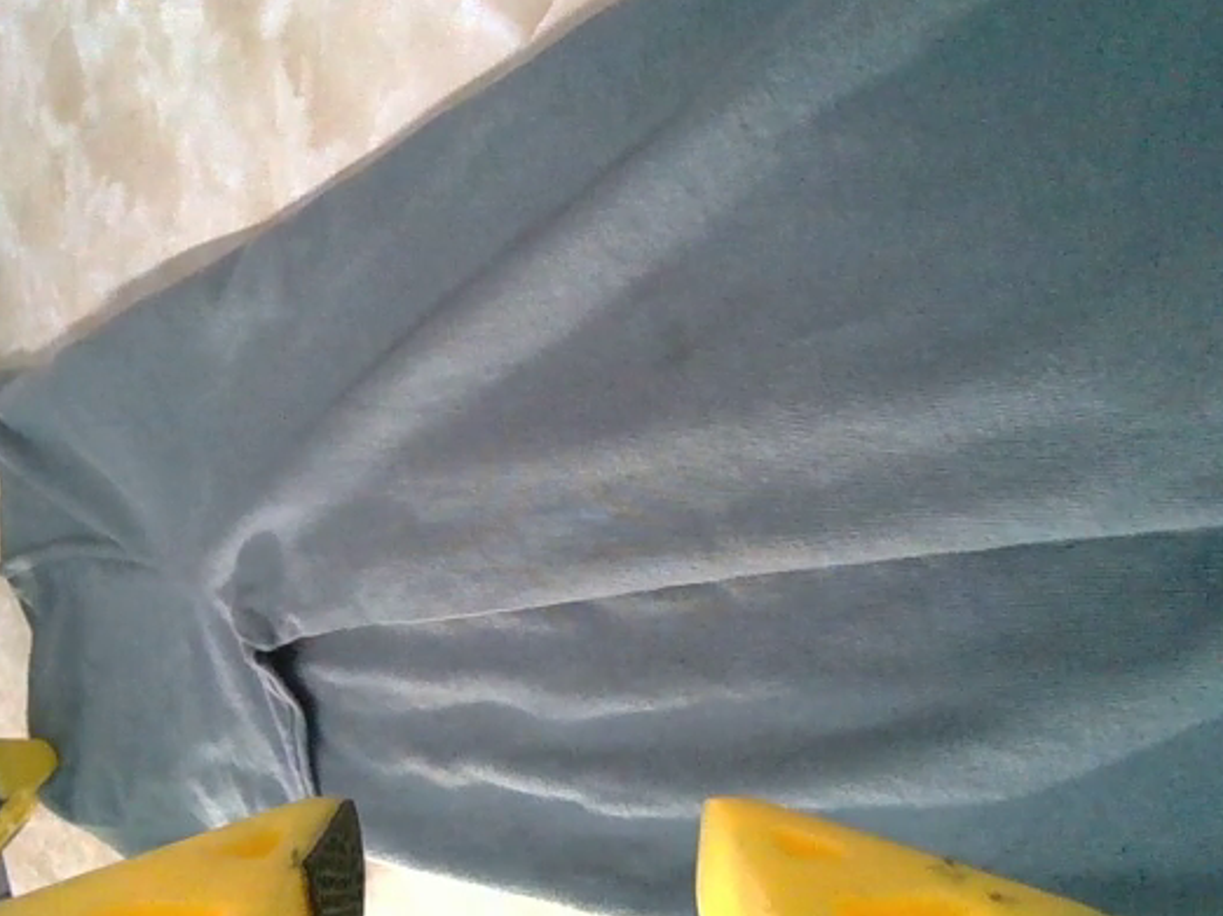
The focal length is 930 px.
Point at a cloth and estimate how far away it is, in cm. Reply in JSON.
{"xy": [760, 408], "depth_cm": 20.3}
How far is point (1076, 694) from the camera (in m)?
0.172
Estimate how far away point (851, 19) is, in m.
0.174
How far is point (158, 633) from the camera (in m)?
0.425
